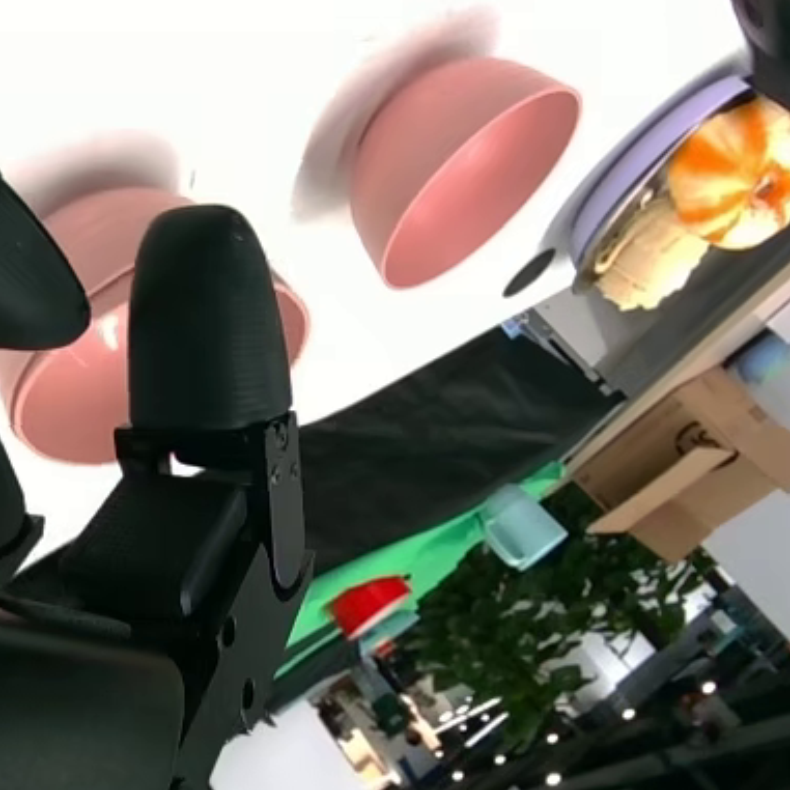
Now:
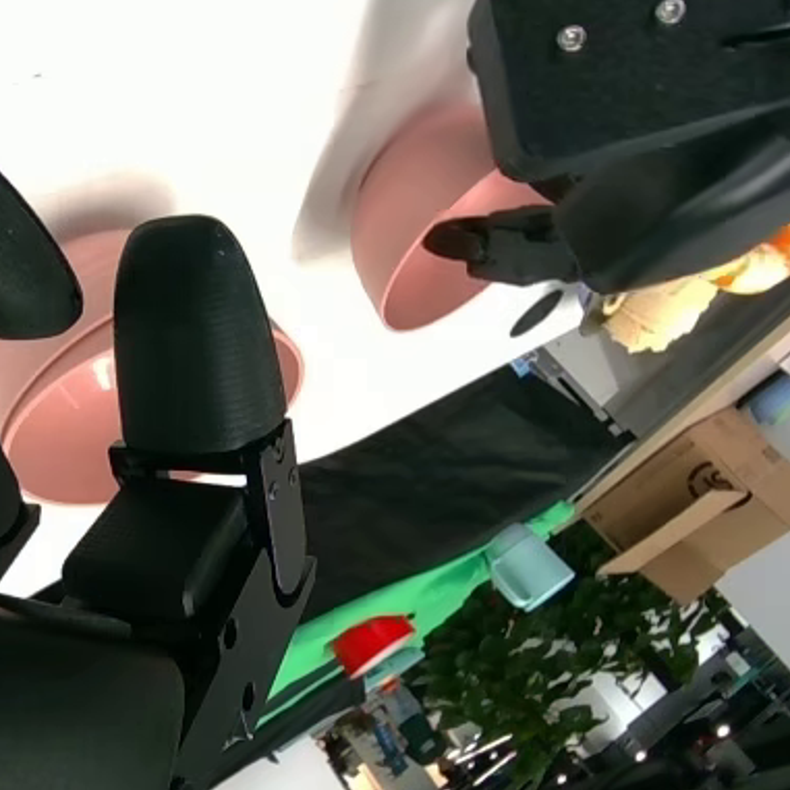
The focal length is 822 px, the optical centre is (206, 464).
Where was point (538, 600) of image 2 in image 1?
[530, 559]
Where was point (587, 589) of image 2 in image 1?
[576, 552]
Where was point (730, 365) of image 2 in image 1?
[718, 325]
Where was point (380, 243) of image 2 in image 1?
[379, 200]
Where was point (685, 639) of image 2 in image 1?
[672, 598]
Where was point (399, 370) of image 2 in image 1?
[398, 327]
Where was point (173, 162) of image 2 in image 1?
[177, 118]
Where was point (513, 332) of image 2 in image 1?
[506, 293]
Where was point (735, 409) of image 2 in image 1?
[722, 369]
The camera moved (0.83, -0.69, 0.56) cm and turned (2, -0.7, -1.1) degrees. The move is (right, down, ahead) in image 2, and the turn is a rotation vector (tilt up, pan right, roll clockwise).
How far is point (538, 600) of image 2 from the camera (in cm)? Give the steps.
In image 1: (530, 559)
Lens distortion: small
Corrected for the turn = (530, 559) rotated by (-2, 0.7, 1.1) degrees = (541, 595)
Shift in y = 595 − 600 = -5 px, too small to triangulate
Depth by eye ≈ 98.4 cm
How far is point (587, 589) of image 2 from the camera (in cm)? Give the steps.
In image 1: (576, 552)
Lens distortion: small
Corrected for the turn = (576, 552) rotated by (-2, 0.7, 1.1) degrees = (588, 589)
Shift in x = 588 − 587 = 1 px, too small to triangulate
Depth by eye ≈ 342.9 cm
